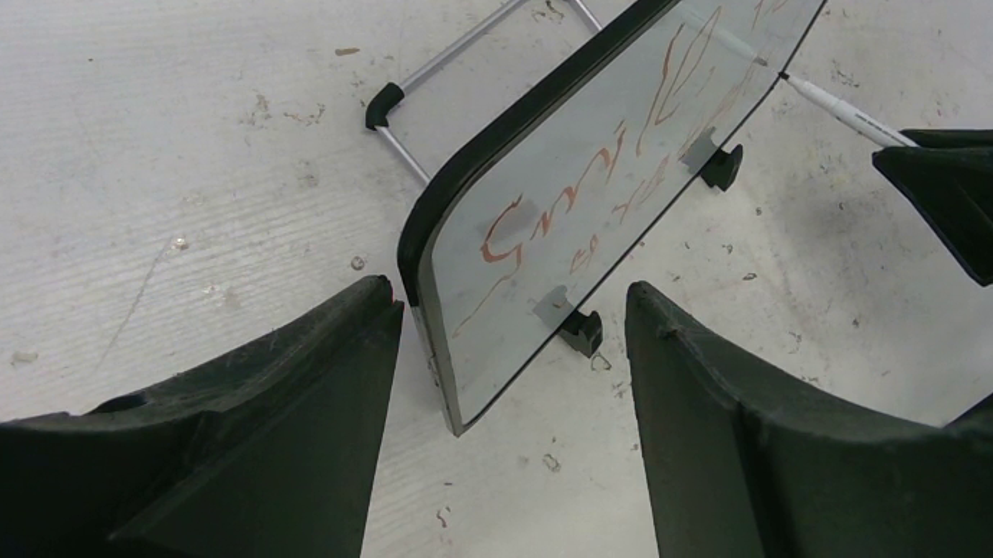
**Question:** Suppose the image is cut in two down the middle and only the left piece is saved. Is the marker located at <885, 137> in the saved piece?
**Answer:** No.

**Question:** If I widen the canvas only on the side where the marker located at <885, 137> lies relative to the gripper, do I extend the right or left edge?
**Answer:** Right.

